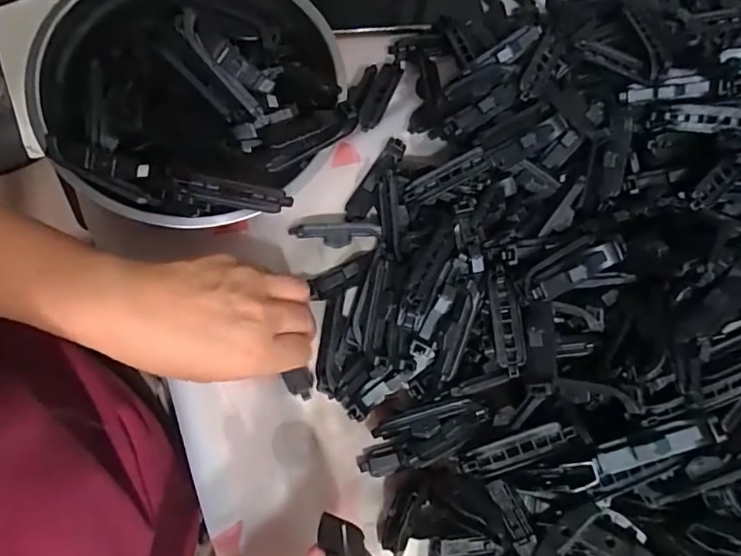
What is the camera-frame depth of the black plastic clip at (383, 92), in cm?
43.6
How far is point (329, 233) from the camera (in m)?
0.388
